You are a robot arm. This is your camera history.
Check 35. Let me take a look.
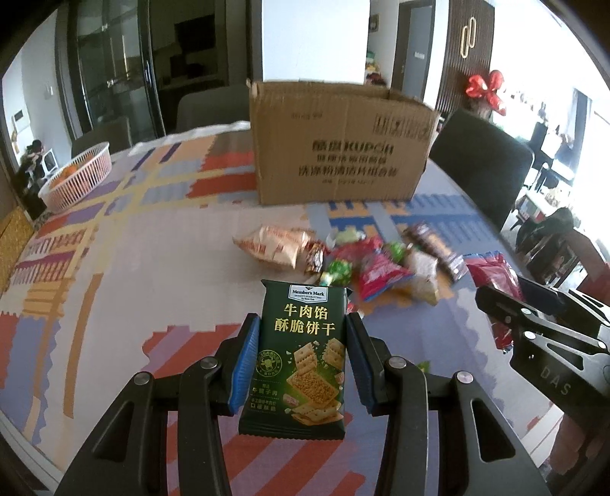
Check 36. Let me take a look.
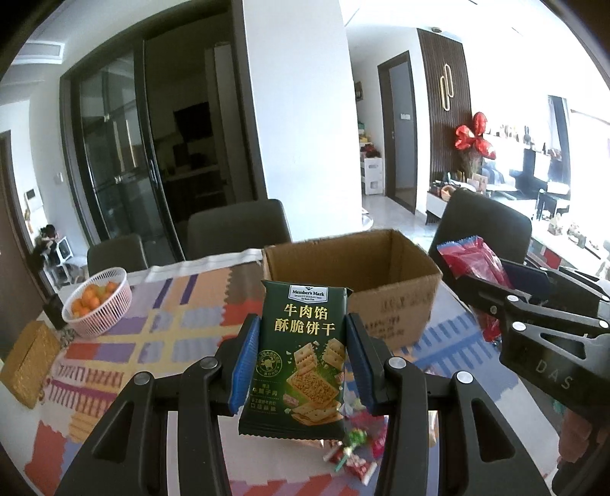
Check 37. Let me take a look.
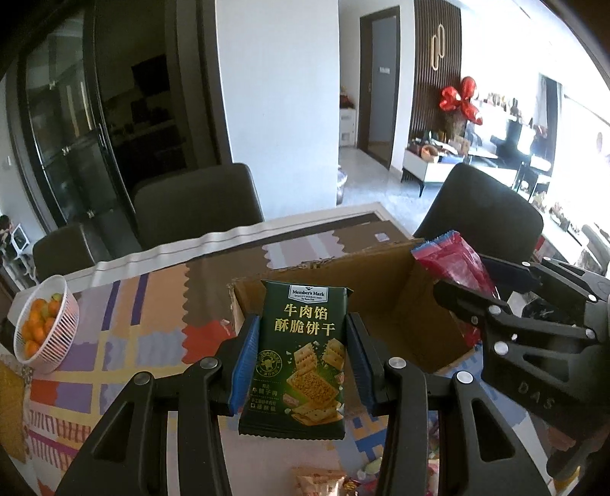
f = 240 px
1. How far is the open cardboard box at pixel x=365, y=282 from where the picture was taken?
I'd estimate 0.277 m.
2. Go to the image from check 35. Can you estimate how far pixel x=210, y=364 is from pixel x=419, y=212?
Around 0.332 m.
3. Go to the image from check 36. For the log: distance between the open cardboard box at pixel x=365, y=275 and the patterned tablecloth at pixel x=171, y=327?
roughly 0.420 m
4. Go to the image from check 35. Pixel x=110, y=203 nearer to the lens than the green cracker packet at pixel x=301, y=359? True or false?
False
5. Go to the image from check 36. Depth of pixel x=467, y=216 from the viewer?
I'd say 0.661 m.
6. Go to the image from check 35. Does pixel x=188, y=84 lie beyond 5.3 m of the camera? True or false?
False
